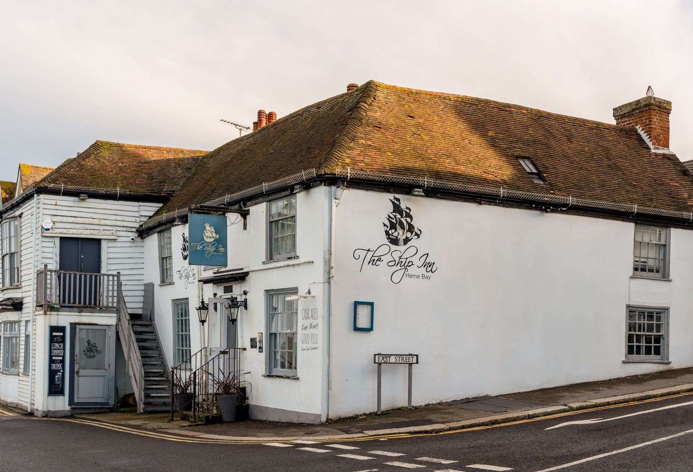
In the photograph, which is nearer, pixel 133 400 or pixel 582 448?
pixel 582 448

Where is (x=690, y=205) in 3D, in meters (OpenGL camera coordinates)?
(9.08, 0.81, -20.80)

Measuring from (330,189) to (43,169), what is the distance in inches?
569

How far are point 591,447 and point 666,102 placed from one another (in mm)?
15961

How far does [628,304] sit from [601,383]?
2.25 metres

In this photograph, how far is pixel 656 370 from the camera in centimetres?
1941

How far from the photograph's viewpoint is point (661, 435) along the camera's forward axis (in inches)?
450

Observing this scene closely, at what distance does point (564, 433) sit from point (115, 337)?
1504 cm

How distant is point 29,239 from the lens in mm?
24047

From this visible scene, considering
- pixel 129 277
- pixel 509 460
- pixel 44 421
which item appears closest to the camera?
pixel 509 460

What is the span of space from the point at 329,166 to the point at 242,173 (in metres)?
5.34

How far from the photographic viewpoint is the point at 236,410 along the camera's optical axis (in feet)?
57.9

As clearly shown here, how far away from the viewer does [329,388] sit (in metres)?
15.4

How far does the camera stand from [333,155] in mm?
16469

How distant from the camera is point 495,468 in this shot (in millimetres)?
9891

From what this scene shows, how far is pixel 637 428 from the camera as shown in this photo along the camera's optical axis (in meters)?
12.2

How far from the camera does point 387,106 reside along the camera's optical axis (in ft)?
63.0

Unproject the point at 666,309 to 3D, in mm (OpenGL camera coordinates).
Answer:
(8070, -1850, -19875)

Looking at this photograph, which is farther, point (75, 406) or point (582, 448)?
point (75, 406)

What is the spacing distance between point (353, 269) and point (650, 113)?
12491 millimetres

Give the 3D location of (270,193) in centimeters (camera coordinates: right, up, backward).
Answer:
(-172, 96, -1775)

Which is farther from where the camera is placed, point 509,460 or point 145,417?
point 145,417

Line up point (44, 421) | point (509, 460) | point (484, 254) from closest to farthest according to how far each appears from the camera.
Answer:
point (509, 460), point (484, 254), point (44, 421)
